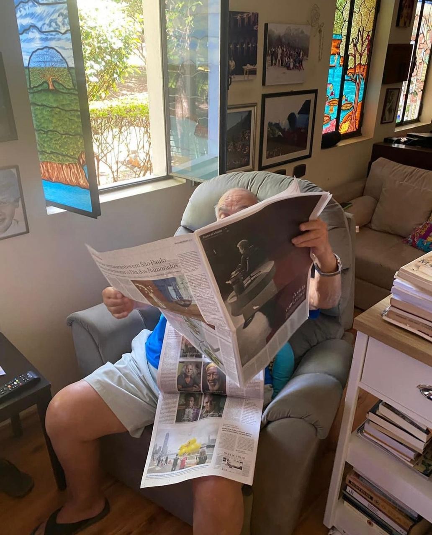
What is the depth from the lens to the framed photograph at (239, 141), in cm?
237.1
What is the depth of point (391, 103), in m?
3.592
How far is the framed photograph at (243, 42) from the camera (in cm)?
217.4
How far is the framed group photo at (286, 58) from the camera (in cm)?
240.4
